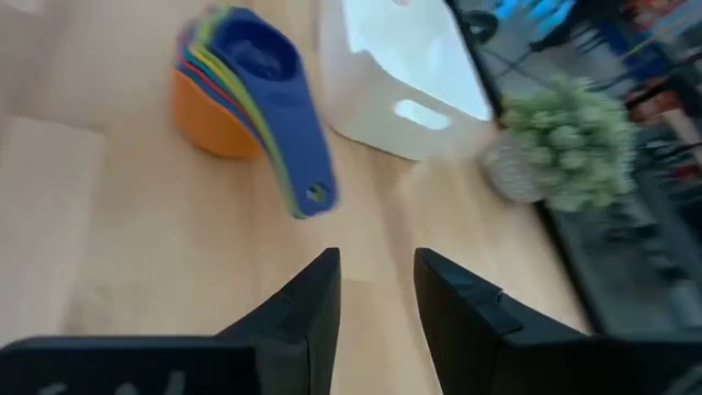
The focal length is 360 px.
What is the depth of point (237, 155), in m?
0.250
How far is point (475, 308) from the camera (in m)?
0.067
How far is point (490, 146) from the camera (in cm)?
44.4
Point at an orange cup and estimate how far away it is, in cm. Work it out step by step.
Position in the image: (211, 126)
Opposite edges: (171, 95), (248, 157)
Size in the image = sqrt((248 - 171)^2 + (157 - 95)^2) = 99 px
Physical size ≈ 6.2 cm
Distance from the camera = focal length * physical size / size in the image = 360 * 6.2 / 99 = 22.5 cm
